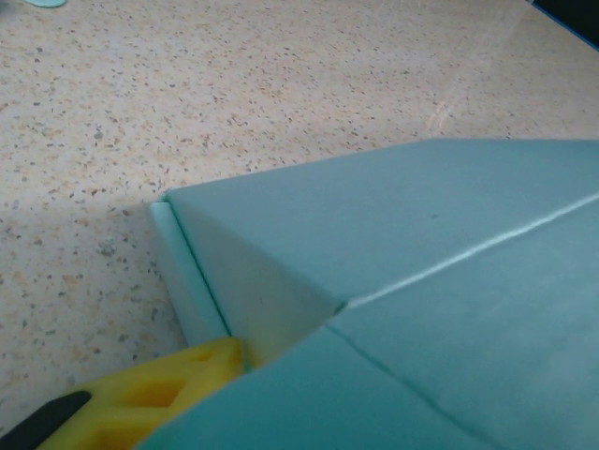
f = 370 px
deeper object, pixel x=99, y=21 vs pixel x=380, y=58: Pixel x=380, y=58
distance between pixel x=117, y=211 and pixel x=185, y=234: 0.065 m
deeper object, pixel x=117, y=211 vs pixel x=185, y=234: Pixel x=117, y=211
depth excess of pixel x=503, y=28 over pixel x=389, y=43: 0.120 m
